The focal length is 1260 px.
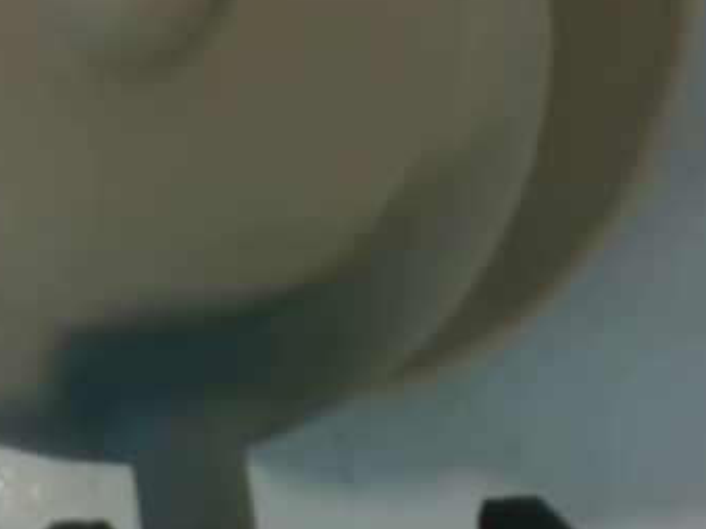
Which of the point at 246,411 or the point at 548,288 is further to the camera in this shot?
the point at 548,288

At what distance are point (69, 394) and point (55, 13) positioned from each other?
35 millimetres

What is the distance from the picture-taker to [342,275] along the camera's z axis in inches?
4.58

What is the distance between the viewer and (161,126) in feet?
0.370

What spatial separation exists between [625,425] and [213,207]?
0.092 meters

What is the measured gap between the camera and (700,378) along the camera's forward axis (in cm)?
18.5

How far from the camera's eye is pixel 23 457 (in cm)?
18.0

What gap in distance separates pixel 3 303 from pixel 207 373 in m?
0.020

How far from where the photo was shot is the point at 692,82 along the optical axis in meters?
0.174

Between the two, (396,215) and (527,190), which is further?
(527,190)

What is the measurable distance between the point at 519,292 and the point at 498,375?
0.055 ft

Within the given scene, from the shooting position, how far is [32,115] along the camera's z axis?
0.113 m

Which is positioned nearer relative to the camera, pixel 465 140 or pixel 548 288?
pixel 465 140

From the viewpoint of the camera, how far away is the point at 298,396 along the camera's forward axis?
0.123 m

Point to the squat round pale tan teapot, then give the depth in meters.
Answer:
(90, 103), 0.113 meters

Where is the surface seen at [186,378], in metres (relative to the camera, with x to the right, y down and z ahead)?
(-0.016, 0.011, 0.118)

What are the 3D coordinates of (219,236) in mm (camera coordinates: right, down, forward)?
(-12, -3, 114)

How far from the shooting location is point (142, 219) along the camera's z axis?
0.114 metres
